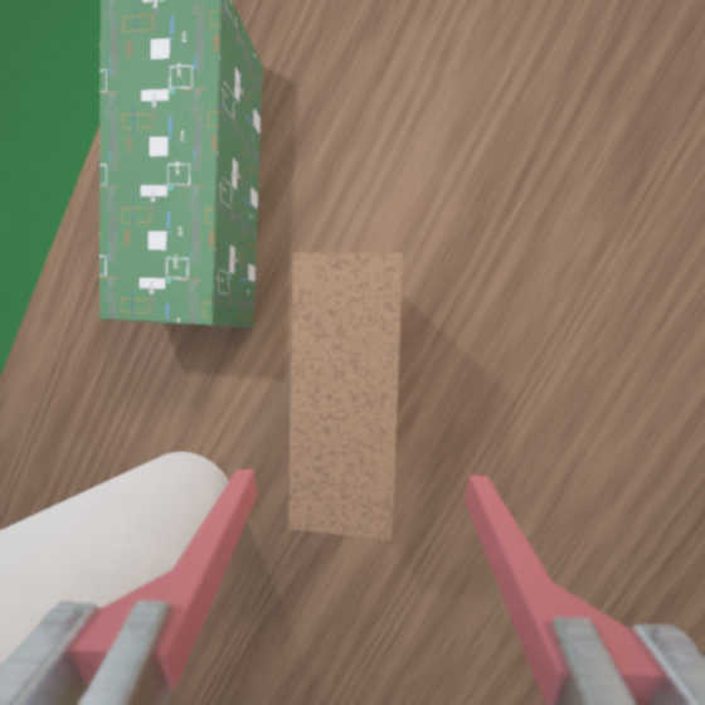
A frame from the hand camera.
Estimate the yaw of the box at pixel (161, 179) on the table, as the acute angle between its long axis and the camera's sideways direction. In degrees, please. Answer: 87°
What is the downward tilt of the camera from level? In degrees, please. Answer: 82°
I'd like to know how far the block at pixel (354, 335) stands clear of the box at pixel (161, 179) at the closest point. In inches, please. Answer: 2.7 inches
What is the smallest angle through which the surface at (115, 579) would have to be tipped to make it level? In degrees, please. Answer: 88°
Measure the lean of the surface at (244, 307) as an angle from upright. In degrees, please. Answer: 0°
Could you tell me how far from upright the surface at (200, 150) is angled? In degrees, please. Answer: 90°
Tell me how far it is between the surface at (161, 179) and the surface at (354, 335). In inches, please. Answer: 6.6 inches
